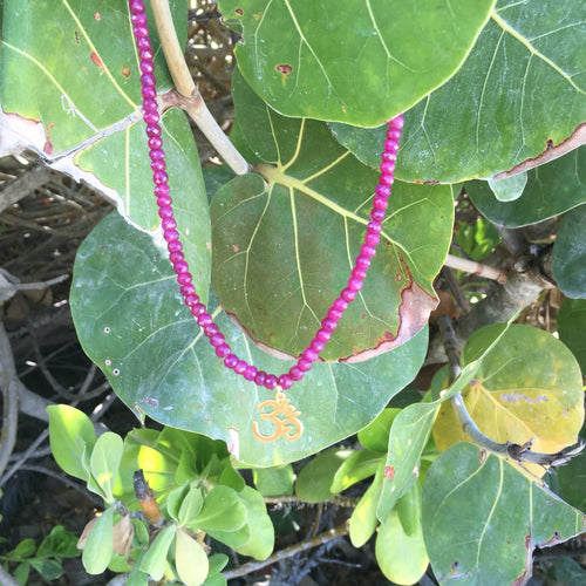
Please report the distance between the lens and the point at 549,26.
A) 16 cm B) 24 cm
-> B) 24 cm
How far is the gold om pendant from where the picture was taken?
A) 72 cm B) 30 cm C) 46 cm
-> B) 30 cm
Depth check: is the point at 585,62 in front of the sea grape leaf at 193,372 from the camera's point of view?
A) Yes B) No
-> A) Yes
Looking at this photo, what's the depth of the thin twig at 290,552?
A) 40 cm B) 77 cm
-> A) 40 cm
